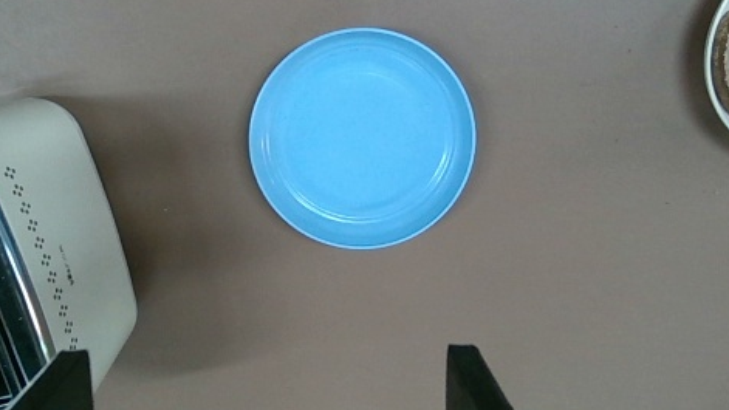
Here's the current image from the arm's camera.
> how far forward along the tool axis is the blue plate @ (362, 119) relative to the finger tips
0.381 meters
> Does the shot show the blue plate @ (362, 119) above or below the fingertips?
above
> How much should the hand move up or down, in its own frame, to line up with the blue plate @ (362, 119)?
up by 0.041 meters
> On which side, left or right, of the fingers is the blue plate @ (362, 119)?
right
